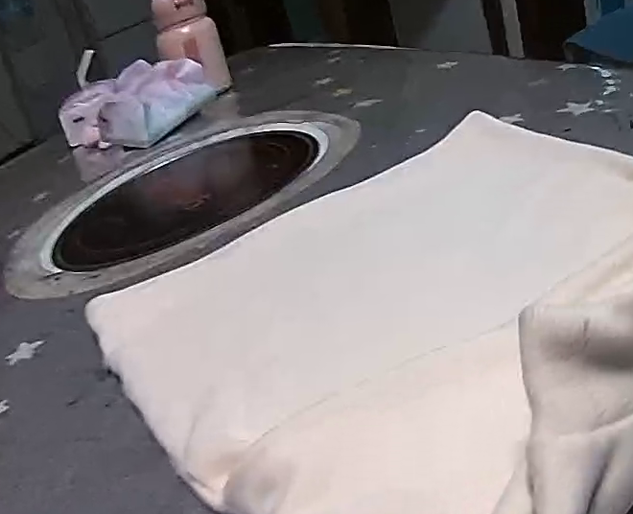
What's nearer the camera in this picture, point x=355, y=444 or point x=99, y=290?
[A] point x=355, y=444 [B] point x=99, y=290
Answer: [A] point x=355, y=444
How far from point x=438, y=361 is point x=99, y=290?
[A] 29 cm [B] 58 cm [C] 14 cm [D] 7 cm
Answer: [A] 29 cm
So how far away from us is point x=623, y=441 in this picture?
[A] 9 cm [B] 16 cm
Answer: [B] 16 cm
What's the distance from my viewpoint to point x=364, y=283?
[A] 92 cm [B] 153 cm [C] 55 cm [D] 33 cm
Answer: [D] 33 cm
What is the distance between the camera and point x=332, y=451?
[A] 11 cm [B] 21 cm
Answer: [B] 21 cm
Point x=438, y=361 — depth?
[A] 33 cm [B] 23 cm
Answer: [B] 23 cm
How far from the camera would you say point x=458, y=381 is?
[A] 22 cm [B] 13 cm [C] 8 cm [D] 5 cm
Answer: [A] 22 cm
